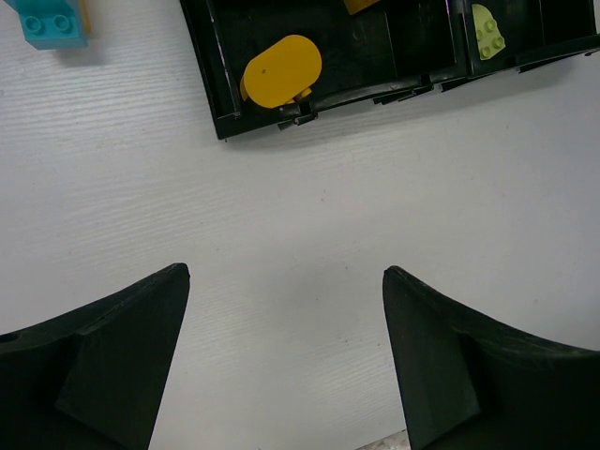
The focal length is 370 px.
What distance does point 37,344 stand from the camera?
0.221 feet

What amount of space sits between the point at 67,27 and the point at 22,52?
0.060 m

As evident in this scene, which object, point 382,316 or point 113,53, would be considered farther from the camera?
point 382,316

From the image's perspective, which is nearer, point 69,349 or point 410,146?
point 69,349

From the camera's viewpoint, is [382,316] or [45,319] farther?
[382,316]

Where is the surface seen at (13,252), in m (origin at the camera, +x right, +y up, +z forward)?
(-0.214, -0.017, 0.273)

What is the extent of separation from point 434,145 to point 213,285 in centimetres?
24.0

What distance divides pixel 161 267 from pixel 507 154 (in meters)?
0.347

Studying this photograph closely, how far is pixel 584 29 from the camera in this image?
1.058ft

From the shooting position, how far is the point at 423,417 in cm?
10.0

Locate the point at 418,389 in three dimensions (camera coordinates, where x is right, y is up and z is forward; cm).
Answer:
(3.5, -4.5, 10.4)

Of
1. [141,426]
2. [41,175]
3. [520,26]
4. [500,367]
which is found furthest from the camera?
[520,26]

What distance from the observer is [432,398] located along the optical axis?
9.3cm

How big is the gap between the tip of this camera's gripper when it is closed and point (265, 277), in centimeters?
17.8

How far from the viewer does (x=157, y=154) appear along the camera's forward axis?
0.288 meters

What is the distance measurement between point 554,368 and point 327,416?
0.353m

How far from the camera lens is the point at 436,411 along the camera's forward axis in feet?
0.297

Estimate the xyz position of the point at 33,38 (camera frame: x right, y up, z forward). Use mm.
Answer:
(-164, 120, 226)

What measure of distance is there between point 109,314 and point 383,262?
0.952 feet

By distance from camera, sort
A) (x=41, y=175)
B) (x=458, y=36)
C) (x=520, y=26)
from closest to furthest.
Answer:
(x=458, y=36) < (x=41, y=175) < (x=520, y=26)

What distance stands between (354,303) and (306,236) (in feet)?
0.270

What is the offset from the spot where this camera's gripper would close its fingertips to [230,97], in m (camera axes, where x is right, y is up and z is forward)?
(-0.041, 0.109, 0.106)

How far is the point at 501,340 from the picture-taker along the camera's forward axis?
0.074m

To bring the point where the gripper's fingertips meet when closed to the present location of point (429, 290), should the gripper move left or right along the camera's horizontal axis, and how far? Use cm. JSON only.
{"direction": "right", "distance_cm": 4.7}

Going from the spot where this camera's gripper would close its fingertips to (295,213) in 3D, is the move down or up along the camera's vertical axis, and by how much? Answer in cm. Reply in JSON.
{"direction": "up", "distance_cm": 3.2}

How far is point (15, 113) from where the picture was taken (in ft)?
0.855

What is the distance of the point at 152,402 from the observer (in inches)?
4.46
